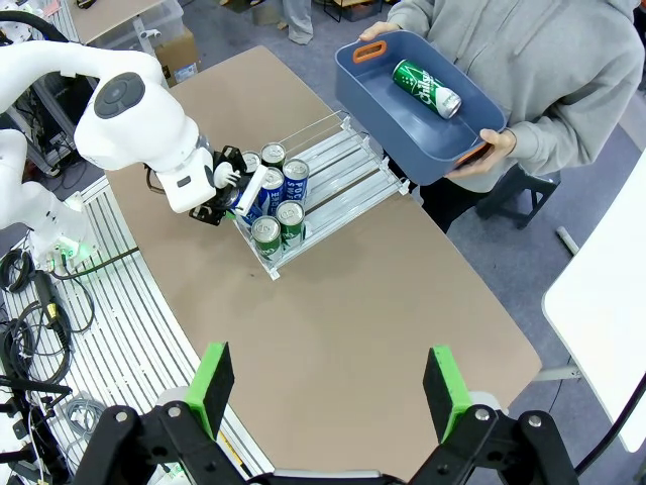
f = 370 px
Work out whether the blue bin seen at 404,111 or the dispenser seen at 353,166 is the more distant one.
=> Ranking the blue bin seen at 404,111 and the dispenser seen at 353,166 by depth, the farther comes out as the dispenser.
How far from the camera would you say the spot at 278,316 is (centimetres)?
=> From the lens, the spot at 278,316 is about 73.1 centimetres away.
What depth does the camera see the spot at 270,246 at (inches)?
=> The camera sees the spot at 270,246 at a depth of 25.8 inches.
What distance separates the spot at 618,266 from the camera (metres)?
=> Measured from the camera, the spot at 618,266 is 0.808 metres away.
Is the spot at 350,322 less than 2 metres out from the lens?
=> Yes
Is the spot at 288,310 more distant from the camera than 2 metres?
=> No
